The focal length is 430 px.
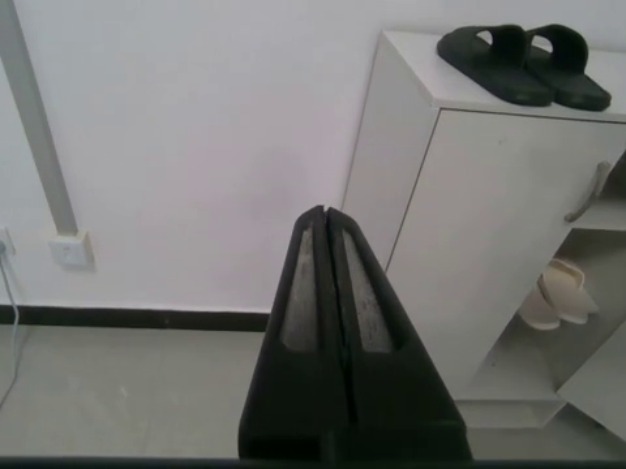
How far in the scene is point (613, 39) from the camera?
2.774ft

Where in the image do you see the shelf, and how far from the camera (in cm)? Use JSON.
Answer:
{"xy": [620, 219], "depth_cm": 80.7}

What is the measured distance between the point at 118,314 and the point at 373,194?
2.538 feet

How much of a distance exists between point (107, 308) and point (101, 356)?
0.415 ft

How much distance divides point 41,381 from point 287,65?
952 mm

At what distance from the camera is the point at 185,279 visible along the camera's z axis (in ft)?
3.50

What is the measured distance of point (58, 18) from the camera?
2.240 feet

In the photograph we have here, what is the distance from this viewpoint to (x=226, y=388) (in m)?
1.08

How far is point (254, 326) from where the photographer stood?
1189 mm

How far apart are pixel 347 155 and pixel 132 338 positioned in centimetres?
75.4

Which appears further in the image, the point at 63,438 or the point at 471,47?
the point at 63,438

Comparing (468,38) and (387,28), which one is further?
(387,28)

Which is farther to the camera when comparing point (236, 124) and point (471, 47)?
point (236, 124)

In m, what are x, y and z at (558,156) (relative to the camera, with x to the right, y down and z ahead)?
(0.334, -0.106, 0.594)

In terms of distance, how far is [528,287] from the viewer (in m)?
0.77

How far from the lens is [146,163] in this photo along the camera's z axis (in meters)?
0.86

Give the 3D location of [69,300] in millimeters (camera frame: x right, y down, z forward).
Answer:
(-641, 173, 1066)

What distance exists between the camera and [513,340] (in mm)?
1159
